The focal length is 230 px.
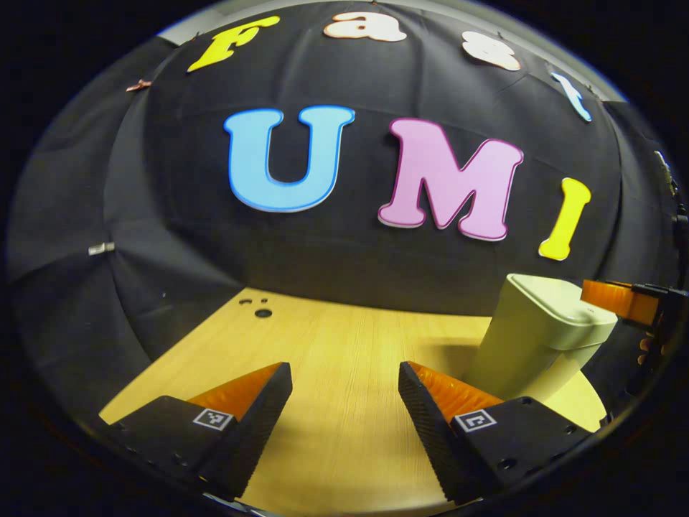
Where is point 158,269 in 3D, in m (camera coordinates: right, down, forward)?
(-0.630, 0.037, 0.590)

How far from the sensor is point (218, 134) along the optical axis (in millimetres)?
487

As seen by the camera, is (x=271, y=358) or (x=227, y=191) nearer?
(x=271, y=358)

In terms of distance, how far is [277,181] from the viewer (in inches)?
20.96

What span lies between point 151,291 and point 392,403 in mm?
818

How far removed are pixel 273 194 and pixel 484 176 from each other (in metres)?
0.542

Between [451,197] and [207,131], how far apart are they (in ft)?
2.319

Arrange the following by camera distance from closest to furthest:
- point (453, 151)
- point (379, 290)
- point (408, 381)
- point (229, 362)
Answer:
point (408, 381) < point (229, 362) < point (453, 151) < point (379, 290)

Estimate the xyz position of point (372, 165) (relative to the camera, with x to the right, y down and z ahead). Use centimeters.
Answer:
(6.7, -25.1, 50.2)

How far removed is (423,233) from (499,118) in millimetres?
448

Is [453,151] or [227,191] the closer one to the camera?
[453,151]

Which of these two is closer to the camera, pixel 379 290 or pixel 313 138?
pixel 313 138

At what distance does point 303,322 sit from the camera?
619 mm

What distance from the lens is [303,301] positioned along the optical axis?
735 millimetres

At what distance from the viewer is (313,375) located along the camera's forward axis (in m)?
0.427

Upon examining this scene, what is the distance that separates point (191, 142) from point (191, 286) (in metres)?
0.543

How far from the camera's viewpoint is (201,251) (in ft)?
2.148

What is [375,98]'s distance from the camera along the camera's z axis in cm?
43.4

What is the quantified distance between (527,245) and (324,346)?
65.2 centimetres

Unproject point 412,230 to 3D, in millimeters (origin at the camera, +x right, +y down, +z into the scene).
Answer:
(173, -83, 564)

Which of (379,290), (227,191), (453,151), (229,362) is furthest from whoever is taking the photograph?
(379,290)

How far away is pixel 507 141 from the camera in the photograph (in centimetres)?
41.9

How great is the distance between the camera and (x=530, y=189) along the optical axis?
0.453 metres
